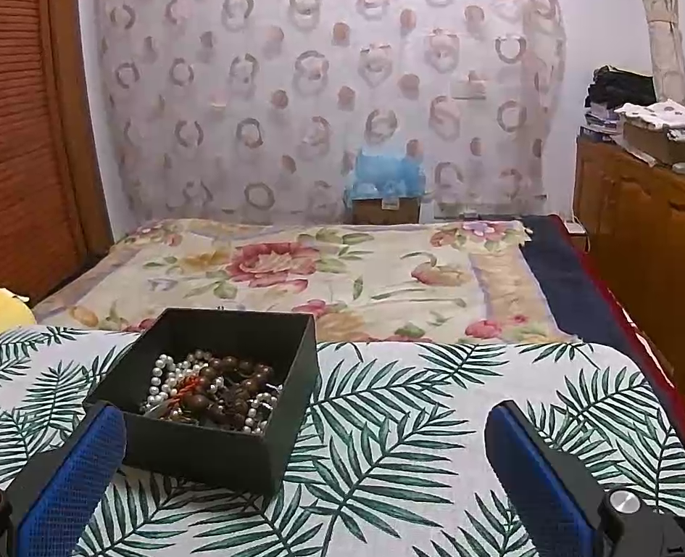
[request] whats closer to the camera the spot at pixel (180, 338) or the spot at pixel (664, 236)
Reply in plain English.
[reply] Checking the spot at pixel (180, 338) against the spot at pixel (664, 236), the one with less depth is the spot at pixel (180, 338).
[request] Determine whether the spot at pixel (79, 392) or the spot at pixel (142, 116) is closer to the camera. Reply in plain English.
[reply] Between the spot at pixel (142, 116) and the spot at pixel (79, 392), the nearer to the camera turns out to be the spot at pixel (79, 392).
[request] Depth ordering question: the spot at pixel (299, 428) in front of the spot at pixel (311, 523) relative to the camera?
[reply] no
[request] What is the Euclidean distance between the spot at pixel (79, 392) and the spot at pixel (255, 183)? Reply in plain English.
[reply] The Euclidean distance from the spot at pixel (79, 392) to the spot at pixel (255, 183) measures 193.8 centimetres.
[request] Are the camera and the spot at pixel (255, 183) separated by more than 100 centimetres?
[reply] yes
